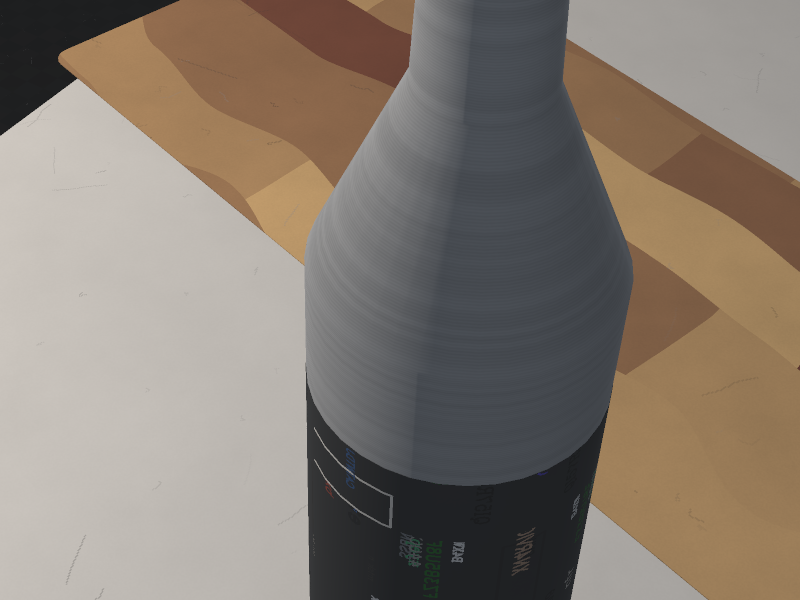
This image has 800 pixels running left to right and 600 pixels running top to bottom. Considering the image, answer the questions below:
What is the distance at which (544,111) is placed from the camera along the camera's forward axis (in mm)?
300

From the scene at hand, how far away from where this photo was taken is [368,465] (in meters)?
0.35

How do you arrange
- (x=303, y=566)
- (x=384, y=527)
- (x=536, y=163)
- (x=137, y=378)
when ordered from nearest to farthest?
(x=536, y=163) < (x=384, y=527) < (x=303, y=566) < (x=137, y=378)

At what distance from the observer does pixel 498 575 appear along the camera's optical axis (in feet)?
1.21

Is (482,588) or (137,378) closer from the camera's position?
(482,588)

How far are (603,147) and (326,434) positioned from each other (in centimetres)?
34.9

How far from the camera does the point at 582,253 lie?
31.7cm

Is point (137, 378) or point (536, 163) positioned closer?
point (536, 163)

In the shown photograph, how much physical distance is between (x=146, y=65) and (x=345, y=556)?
384 mm

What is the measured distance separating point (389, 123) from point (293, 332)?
0.28 meters

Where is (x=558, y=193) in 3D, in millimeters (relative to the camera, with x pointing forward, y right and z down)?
(308, 33, -22)

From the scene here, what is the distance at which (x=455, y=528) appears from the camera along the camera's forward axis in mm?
354

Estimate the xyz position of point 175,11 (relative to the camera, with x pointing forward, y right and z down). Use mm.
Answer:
(738, -111, -143)

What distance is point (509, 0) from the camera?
27.8 centimetres

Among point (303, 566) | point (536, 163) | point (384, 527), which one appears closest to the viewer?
point (536, 163)

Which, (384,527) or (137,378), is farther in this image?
(137,378)

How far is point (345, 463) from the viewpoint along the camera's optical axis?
0.35m

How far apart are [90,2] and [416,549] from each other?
2.13 meters

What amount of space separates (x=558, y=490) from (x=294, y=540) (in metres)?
0.18

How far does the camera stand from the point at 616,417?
0.56 m

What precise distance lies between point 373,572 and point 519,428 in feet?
0.23

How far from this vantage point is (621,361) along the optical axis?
57.8cm

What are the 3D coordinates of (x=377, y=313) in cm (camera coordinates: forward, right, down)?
(31.8, -0.5, 0.3)
